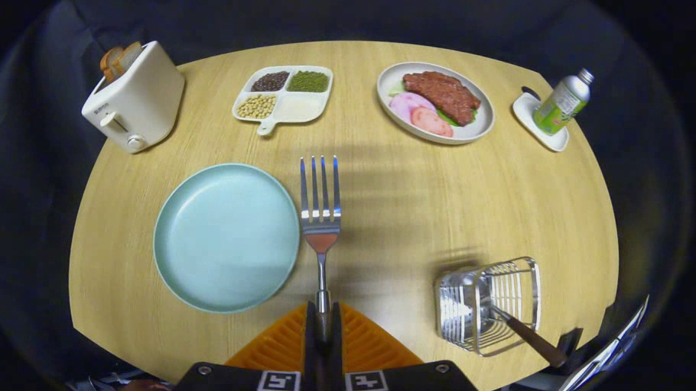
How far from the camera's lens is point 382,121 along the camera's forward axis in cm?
36.7

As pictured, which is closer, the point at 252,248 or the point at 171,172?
the point at 252,248

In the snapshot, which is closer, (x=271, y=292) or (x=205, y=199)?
(x=271, y=292)

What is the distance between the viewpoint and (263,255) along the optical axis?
0.278 metres

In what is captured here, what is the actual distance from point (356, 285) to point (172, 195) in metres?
0.275

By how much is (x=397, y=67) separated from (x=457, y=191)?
27.0 cm

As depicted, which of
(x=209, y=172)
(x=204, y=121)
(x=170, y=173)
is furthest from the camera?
(x=204, y=121)

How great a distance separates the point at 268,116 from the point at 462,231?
33.8cm

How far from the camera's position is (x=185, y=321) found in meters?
0.245

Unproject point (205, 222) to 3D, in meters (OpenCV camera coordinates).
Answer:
(-0.189, 0.040, 0.293)

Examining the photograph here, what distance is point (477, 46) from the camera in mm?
516

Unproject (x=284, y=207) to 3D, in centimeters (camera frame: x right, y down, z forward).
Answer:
(-7.6, 1.6, 29.5)

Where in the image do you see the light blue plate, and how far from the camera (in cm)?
[226, 237], 28.9 cm

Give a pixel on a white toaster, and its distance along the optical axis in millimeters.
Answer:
(134, 103), 253 millimeters

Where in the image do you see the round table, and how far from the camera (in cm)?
(410, 202), 31.4 cm

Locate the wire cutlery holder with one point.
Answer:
(485, 302)

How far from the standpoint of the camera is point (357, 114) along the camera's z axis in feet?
1.227

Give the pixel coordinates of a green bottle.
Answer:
(561, 103)

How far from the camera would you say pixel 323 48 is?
1.547ft

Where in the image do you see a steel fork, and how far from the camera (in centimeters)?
(321, 231), 15.8 centimeters

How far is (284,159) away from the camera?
0.344m

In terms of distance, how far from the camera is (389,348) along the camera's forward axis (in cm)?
8.6

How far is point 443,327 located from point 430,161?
0.248 meters
